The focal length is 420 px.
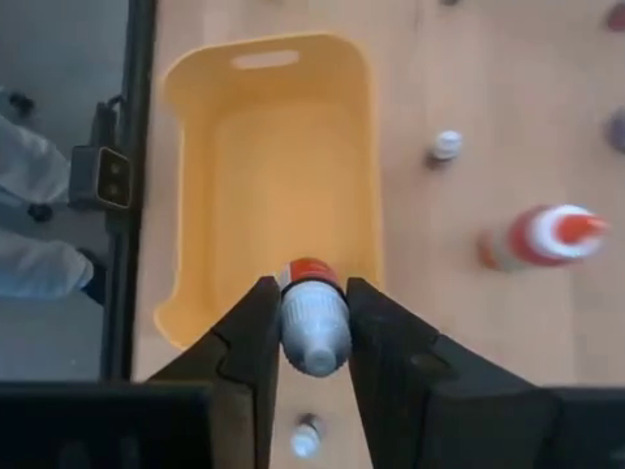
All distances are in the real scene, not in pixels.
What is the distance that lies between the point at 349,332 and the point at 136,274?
29.8cm

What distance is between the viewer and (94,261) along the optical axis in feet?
3.706

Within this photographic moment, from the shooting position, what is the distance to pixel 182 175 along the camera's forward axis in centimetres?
29.5

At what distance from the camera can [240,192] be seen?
0.340 metres

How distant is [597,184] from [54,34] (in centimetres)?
149.1

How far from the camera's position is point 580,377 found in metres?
0.298

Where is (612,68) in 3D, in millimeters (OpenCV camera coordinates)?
(215, -120, 323)

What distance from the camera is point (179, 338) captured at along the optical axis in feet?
0.865

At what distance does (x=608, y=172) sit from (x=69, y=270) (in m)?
1.121

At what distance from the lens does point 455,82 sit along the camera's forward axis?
0.334 meters

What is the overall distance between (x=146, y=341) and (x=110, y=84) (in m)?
1.118

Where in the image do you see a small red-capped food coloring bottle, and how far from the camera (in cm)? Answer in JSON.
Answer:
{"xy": [313, 317], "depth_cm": 8.9}

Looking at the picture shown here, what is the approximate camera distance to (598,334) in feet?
0.984

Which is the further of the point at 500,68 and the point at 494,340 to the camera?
the point at 500,68

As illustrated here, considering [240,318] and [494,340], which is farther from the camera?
[494,340]

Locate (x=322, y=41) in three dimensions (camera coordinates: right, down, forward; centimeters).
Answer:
(0.6, -12.1, 26.5)

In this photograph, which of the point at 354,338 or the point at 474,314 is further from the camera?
the point at 474,314

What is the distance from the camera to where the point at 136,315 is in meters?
0.339
